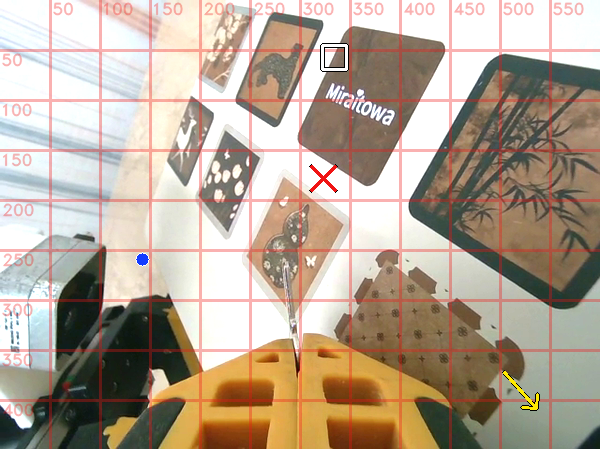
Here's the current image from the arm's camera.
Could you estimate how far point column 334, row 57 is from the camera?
117 mm
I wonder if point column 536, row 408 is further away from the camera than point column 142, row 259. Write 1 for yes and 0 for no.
0
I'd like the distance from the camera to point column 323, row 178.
112 mm
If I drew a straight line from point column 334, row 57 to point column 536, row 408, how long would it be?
105 mm
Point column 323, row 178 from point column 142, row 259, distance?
386 mm
